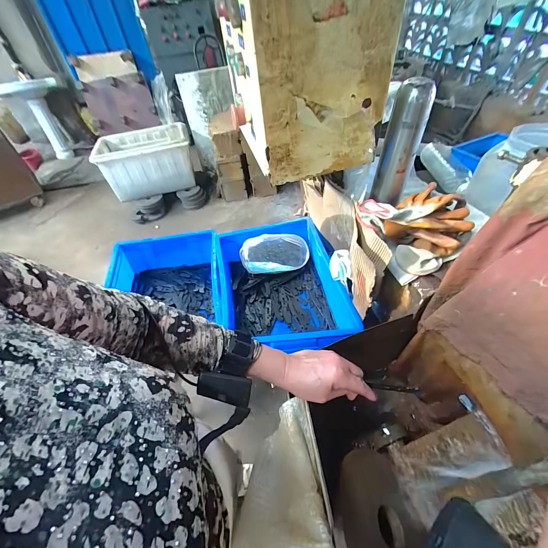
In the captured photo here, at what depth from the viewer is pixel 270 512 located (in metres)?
0.457

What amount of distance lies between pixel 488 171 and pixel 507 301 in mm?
379

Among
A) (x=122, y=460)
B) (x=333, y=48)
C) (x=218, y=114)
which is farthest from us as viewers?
(x=218, y=114)

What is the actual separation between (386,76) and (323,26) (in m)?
0.121

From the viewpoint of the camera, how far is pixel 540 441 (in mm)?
284

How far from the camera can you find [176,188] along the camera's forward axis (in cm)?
214.2

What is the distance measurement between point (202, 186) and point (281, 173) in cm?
200.4

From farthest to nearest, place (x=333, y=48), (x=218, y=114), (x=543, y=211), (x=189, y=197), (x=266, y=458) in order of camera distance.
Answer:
(x=189, y=197) > (x=218, y=114) > (x=266, y=458) > (x=333, y=48) > (x=543, y=211)

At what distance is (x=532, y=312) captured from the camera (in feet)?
1.008

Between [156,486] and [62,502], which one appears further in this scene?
[156,486]

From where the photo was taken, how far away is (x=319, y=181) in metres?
0.633

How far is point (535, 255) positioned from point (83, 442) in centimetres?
46.6

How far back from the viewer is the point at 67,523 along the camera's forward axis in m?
0.140

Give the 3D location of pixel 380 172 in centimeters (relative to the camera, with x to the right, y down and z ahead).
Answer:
(22.5, -21.4, 58.0)

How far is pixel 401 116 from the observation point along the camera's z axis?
50.3 centimetres

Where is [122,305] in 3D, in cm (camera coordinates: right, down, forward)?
(-17.0, 3.6, 30.5)

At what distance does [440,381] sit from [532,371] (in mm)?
185

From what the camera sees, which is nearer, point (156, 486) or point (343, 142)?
point (156, 486)

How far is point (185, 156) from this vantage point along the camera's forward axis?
212.1cm

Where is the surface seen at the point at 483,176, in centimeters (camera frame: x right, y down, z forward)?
(44.2, -20.5, 57.7)

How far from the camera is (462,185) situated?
63.3cm

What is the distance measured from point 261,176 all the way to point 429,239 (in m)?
1.832
